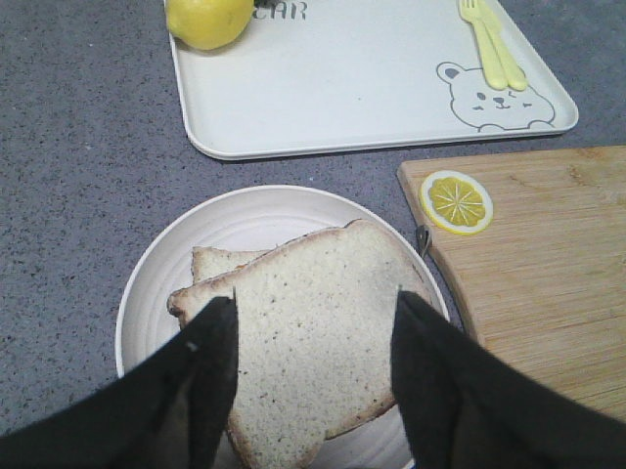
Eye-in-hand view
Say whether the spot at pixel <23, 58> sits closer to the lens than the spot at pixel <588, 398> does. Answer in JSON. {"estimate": false}
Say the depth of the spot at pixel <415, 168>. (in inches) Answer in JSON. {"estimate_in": 15.2}
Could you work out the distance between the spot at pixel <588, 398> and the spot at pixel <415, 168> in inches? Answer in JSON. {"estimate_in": 7.7}
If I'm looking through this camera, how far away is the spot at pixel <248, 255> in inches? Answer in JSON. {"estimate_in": 12.2}
